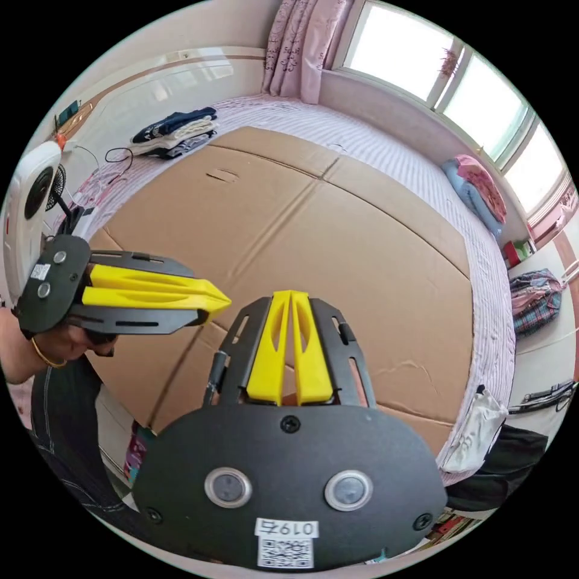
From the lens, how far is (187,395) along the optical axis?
0.29 meters

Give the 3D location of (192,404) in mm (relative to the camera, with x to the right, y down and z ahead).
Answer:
(-210, 230, 283)

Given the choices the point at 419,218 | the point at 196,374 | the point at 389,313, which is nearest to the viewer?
the point at 196,374

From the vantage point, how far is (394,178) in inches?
27.45

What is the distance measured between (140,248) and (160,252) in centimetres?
8.6

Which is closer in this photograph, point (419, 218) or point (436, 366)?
point (436, 366)

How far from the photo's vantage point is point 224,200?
46.3cm

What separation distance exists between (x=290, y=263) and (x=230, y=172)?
0.45 meters

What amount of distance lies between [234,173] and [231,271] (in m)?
0.42

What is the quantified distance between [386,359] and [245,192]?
0.64 meters

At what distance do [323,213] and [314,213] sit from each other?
0.100ft

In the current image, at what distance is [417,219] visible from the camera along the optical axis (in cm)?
58.1

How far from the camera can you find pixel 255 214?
0.46 metres

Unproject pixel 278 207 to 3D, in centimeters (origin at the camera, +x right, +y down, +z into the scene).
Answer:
(-3.7, -27.3, 47.8)

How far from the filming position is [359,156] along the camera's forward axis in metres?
0.72

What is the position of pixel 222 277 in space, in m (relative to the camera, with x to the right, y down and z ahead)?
(-0.161, -0.046, 0.382)

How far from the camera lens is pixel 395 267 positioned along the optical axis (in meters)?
0.47

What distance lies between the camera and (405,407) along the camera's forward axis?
323 mm

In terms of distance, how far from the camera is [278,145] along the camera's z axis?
0.63 metres

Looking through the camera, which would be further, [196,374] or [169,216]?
[169,216]

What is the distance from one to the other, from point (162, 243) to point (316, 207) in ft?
1.57

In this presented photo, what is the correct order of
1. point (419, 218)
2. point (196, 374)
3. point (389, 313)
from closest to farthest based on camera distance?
point (196, 374)
point (389, 313)
point (419, 218)
